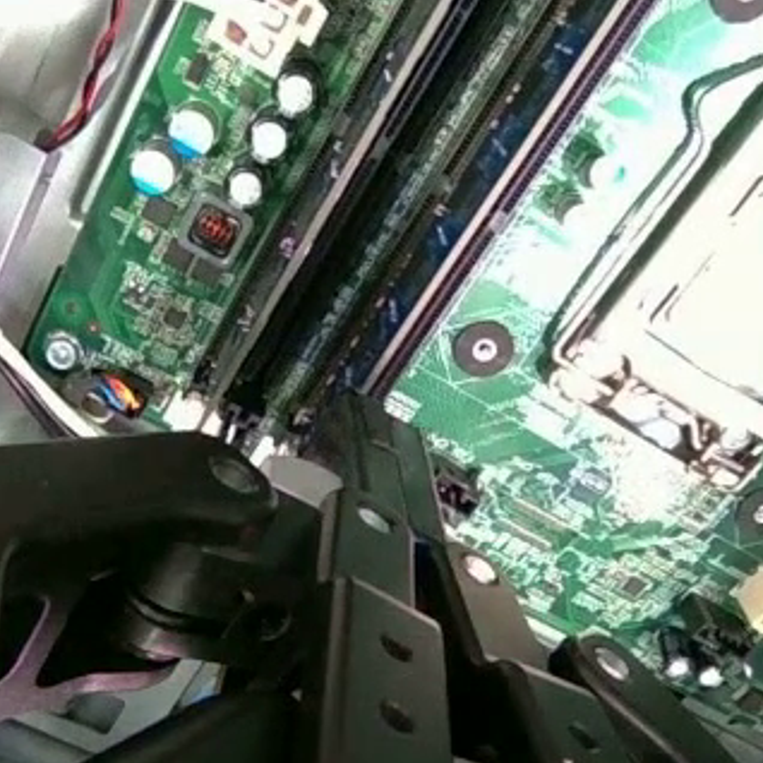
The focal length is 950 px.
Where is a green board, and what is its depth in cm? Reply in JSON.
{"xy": [145, 317], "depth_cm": 19.2}
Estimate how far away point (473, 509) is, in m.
0.21
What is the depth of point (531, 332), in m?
0.19
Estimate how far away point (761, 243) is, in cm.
17.4
